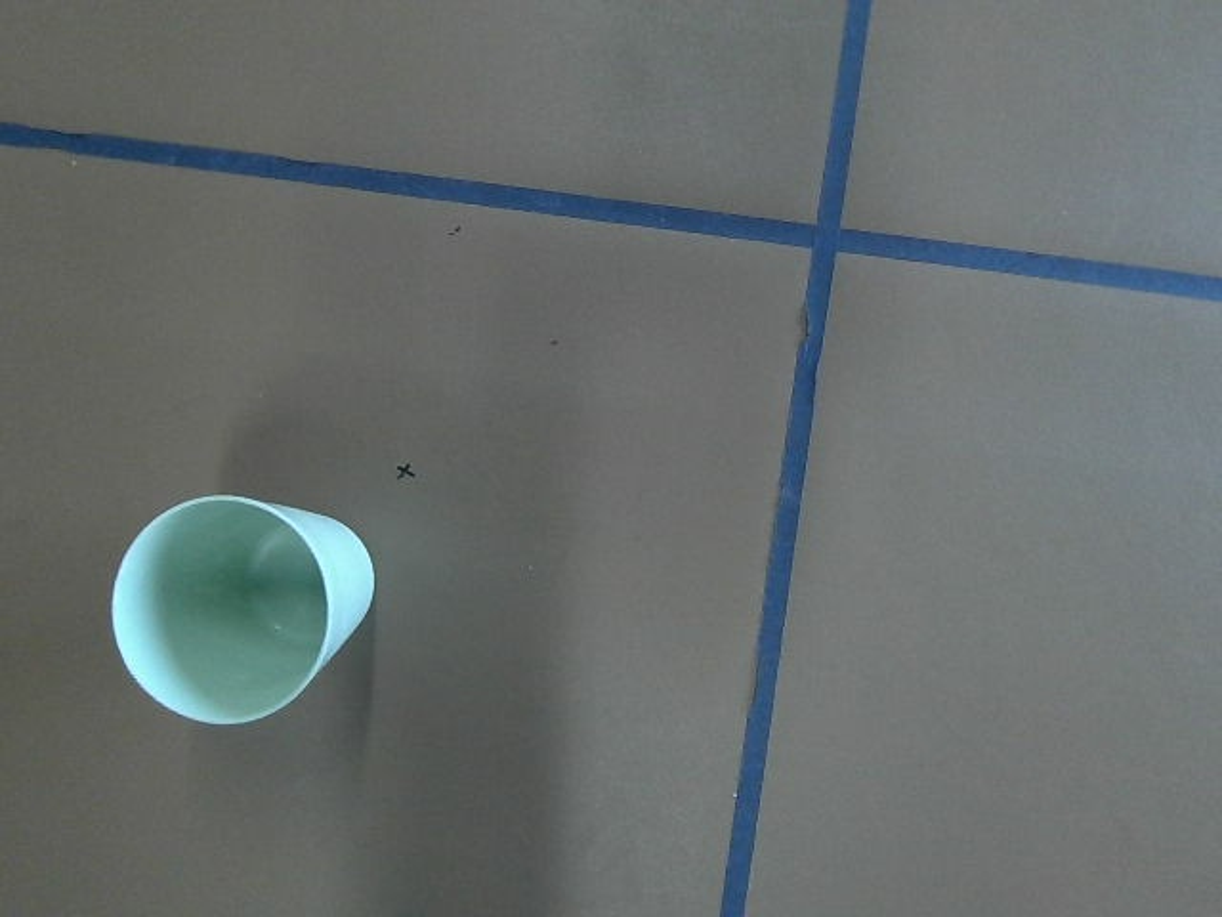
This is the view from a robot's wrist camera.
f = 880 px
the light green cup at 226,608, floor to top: 0.079 m.
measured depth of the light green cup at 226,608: 0.365 m.
